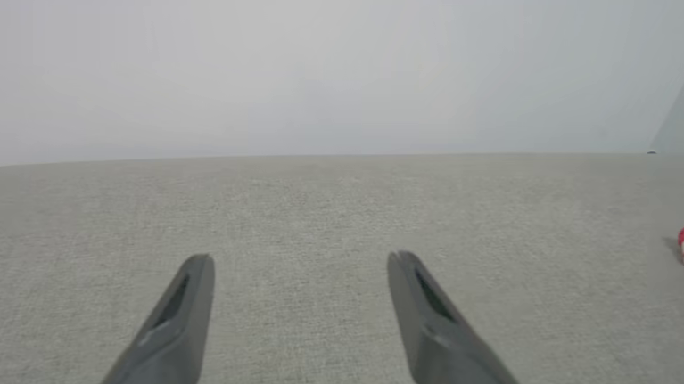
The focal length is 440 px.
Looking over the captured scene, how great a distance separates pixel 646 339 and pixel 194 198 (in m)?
0.30

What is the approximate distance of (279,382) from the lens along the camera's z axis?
20.2cm

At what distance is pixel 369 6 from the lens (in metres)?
0.52

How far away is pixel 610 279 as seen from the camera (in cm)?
27.5

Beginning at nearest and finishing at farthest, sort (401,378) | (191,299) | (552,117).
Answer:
(191,299)
(401,378)
(552,117)

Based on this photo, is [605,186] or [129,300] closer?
[129,300]

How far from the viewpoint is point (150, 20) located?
45.9 cm

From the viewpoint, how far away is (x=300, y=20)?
1.658ft

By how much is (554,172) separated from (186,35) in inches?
15.89

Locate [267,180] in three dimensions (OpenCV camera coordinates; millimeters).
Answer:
(-62, -10, 351)

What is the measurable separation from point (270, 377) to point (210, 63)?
402 mm

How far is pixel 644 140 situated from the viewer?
776mm

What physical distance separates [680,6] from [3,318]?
2.824 feet

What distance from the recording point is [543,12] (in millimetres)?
583

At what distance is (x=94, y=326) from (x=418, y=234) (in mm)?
206

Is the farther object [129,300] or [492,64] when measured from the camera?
[492,64]

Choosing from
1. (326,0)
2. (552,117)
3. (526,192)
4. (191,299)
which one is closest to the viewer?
(191,299)

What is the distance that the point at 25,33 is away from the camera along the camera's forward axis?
0.43m

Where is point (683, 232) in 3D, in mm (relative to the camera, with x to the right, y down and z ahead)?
(239, 28, 317)

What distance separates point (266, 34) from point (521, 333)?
0.42m

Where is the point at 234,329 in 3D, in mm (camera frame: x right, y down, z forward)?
(-58, 73, 225)

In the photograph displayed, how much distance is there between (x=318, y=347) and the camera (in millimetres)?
220

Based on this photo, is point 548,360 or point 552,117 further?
point 552,117
